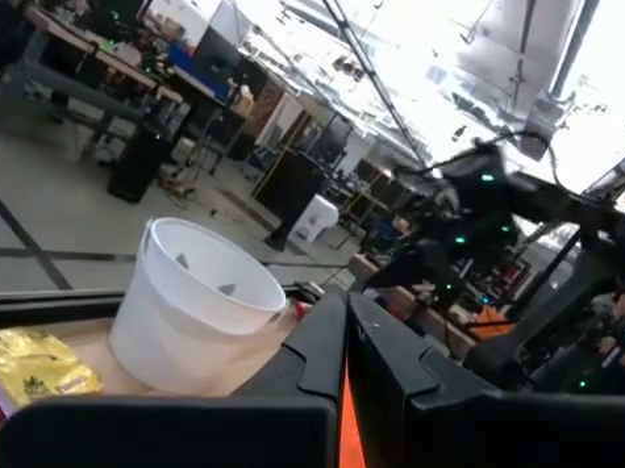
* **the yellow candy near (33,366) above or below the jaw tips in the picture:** Below.
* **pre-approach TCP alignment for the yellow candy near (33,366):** Left by 8.2 inches, then down by 5.3 inches.
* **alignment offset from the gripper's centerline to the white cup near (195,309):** Left by 4.1 inches, then down by 4.6 inches.
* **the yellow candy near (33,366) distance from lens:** 12.0 inches.
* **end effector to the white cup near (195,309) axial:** 8.3 inches.
